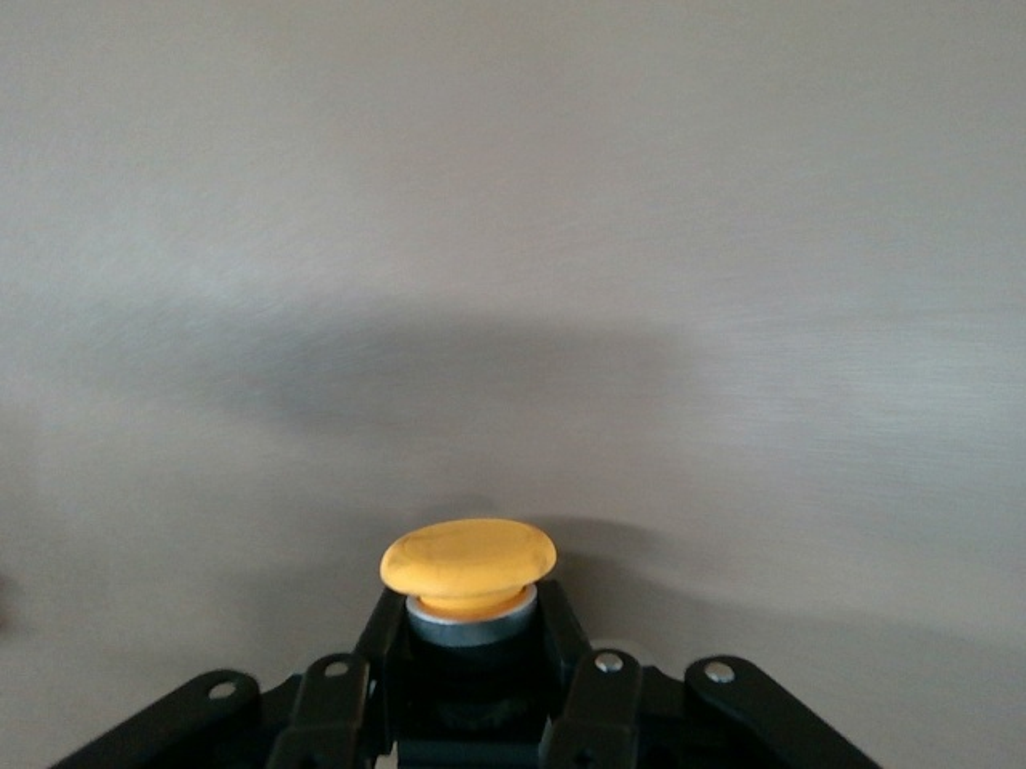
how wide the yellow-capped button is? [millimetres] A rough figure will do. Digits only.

37

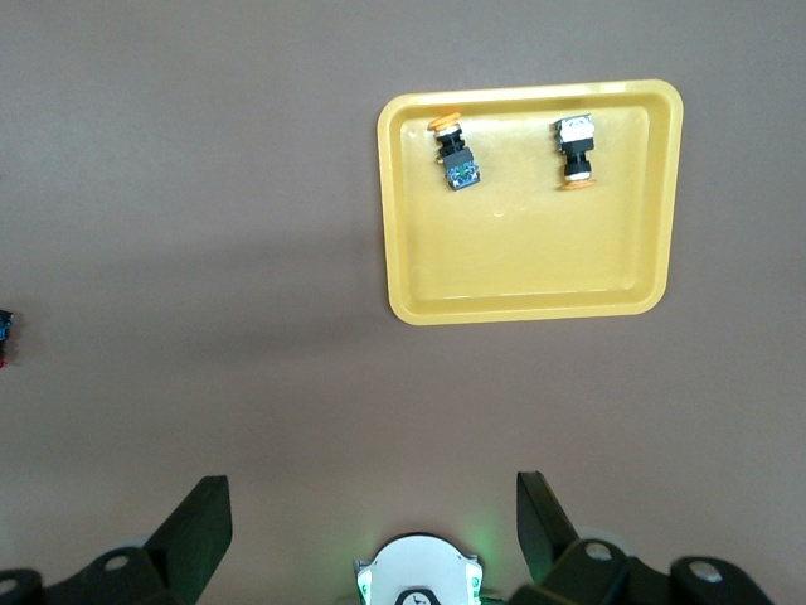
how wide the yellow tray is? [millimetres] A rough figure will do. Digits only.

332

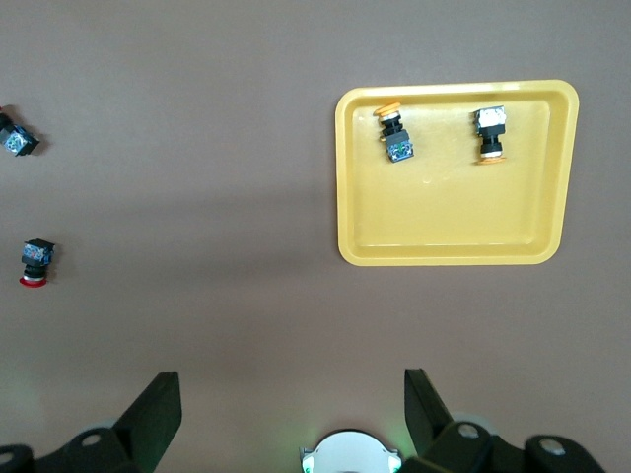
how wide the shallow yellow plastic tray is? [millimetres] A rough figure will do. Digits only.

333

